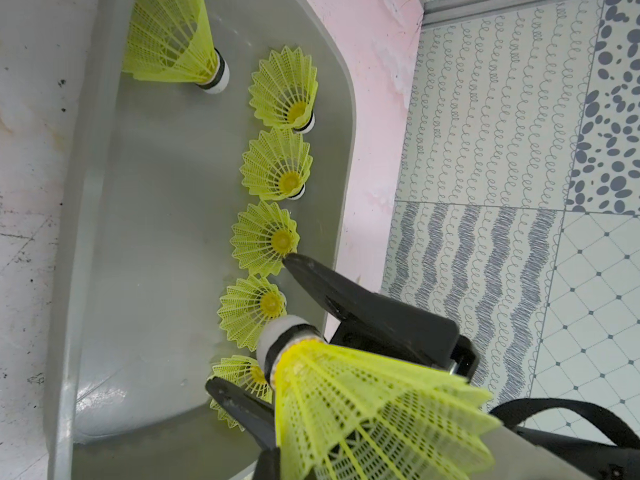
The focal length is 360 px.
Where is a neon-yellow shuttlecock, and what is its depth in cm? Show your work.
Pixel: (284, 89)
Opposite edges: (252, 83), (316, 92)
Size in pixels = sqrt((316 - 252)^2 + (92 - 83)^2) = 65 px
Actual size: about 5.9 cm
Distance = focal length * actual size / size in pixels = 360 * 5.9 / 65 = 32.7 cm
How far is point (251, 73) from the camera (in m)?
0.313
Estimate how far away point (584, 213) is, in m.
0.568
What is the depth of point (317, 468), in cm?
8.3
